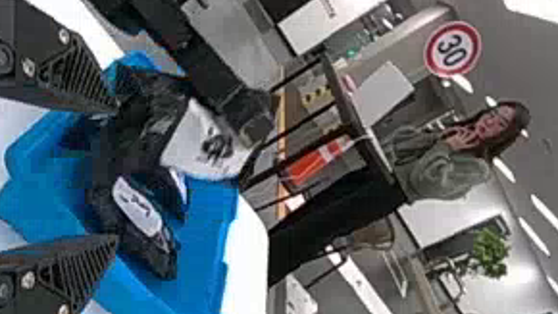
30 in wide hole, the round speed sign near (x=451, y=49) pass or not Yes
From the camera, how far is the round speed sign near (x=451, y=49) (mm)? That's 3277 mm.
